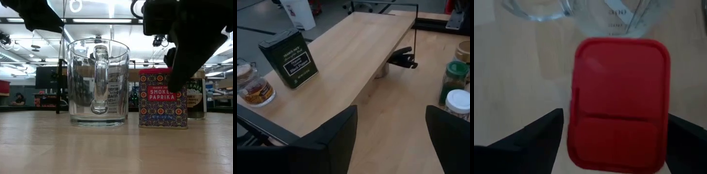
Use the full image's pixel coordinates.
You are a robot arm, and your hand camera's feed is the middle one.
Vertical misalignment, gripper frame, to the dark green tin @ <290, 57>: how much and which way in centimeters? 1.2 cm up
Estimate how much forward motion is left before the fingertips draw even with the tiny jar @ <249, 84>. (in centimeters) Approximately 12.1 cm
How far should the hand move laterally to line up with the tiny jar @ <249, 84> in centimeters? 19.6 cm left
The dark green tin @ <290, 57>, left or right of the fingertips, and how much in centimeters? 14.3 cm left
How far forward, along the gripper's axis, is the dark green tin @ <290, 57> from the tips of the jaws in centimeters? Approximately 14.8 cm
